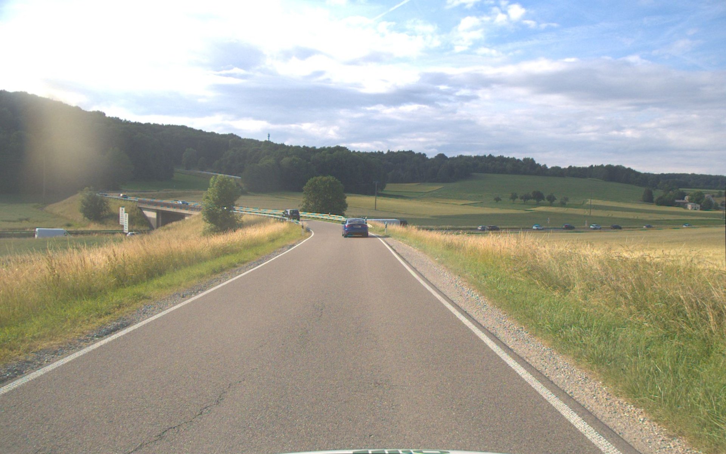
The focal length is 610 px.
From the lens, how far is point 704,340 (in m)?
7.47

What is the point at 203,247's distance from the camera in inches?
875

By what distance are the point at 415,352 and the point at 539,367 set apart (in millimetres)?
1414

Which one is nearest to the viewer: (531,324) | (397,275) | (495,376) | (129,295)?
(495,376)

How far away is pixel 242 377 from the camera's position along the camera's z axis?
19.7 ft

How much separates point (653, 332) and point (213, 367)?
18.8 feet

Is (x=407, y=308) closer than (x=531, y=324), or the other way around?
(x=531, y=324)

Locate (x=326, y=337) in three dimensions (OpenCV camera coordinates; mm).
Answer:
(-560, 1451, 8124)

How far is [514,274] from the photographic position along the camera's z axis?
18.0m

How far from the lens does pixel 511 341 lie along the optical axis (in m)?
8.26

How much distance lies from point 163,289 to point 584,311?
8.58 m

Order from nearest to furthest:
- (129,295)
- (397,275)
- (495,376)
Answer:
(495,376), (129,295), (397,275)

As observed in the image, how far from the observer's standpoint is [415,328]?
8857mm

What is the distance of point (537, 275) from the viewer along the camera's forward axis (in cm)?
1578

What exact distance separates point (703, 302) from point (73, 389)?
814 cm

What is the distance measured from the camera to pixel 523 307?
444 inches

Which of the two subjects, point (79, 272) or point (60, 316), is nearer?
point (60, 316)

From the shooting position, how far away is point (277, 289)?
45.3ft

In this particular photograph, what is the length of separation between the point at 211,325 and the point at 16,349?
257 centimetres

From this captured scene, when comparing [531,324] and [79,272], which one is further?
[79,272]

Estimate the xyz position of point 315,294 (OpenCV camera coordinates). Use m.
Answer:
(-1.14, 1.43, 12.99)

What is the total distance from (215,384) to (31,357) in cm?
267

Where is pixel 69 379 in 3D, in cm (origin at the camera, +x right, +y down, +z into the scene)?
(-292, 145, 594)
